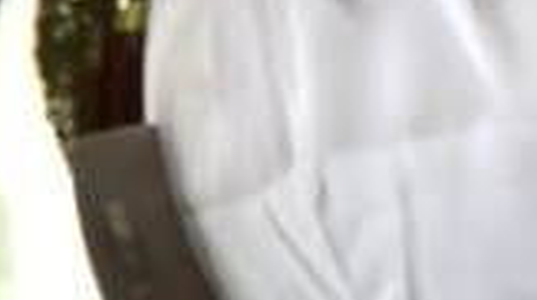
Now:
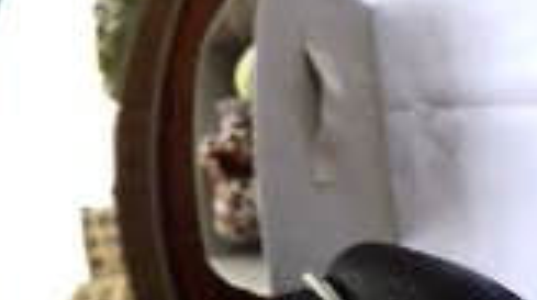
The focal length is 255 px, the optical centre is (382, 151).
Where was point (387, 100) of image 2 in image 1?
[170, 208]
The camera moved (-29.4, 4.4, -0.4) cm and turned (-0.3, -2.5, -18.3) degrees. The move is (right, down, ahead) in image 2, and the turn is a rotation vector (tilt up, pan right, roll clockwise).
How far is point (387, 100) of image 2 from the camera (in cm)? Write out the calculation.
Match in image 1: (170, 208)
Lens distortion: too large to triangulate
Depth by eye ~ 29.8 cm
